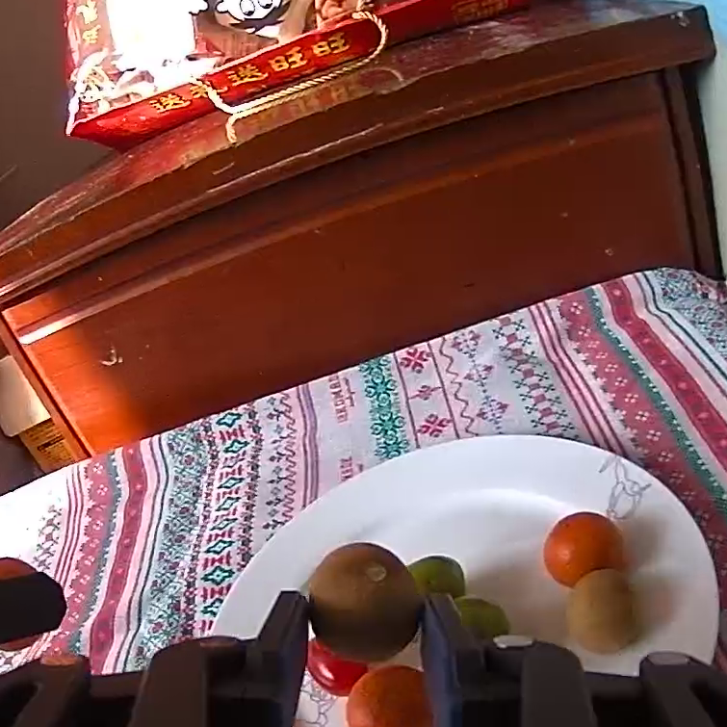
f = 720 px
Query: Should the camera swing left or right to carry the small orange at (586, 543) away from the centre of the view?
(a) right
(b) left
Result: b
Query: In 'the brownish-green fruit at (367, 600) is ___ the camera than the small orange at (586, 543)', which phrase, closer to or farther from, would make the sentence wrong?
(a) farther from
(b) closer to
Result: a
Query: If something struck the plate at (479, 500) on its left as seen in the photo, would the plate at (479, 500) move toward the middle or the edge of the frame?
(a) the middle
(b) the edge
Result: b
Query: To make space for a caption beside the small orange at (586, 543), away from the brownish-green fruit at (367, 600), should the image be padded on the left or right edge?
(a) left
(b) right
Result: b
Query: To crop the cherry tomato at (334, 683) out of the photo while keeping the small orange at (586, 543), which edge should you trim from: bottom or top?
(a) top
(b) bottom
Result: b
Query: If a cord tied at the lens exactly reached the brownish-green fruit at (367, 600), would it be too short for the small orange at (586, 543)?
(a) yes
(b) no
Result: a
